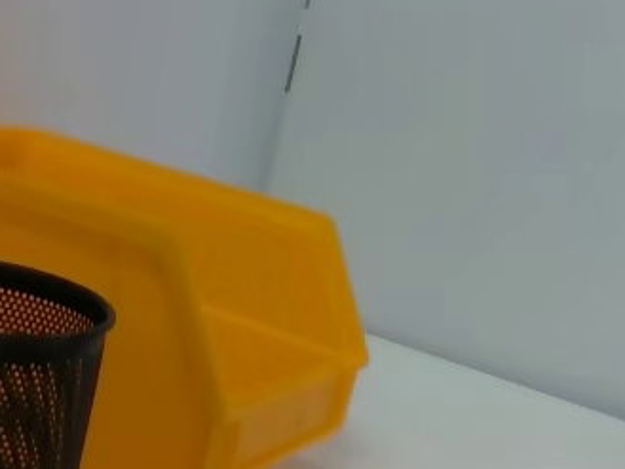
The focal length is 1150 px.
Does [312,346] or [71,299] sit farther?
[312,346]

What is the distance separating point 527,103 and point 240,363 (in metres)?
0.358

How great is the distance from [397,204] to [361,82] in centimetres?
9.5

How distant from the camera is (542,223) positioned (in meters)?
0.815

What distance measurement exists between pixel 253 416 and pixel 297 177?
46.2 cm

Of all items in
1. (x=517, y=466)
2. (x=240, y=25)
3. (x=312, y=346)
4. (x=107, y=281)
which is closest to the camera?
(x=107, y=281)

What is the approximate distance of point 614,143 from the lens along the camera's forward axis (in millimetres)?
792

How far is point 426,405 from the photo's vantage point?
2.339 feet

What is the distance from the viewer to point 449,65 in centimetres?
83.4

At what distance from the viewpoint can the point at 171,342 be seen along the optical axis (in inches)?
16.70

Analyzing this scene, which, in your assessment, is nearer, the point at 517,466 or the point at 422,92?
the point at 517,466

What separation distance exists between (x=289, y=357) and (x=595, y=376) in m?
0.344

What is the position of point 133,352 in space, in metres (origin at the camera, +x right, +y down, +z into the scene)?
(-0.067, 0.044, 0.433)

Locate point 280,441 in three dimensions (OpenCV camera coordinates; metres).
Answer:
(-0.013, 0.085, 0.474)

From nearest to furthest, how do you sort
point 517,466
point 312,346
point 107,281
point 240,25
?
point 107,281 < point 312,346 < point 517,466 < point 240,25

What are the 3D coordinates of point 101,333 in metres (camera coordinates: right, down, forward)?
(-0.060, 0.028, 0.331)

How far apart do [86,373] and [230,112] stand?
0.502m

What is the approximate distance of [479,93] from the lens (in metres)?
0.826

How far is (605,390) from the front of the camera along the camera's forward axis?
80.5cm

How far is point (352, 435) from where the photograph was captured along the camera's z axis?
0.621 m

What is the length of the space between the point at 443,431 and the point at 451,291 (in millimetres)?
199

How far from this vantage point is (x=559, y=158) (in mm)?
807
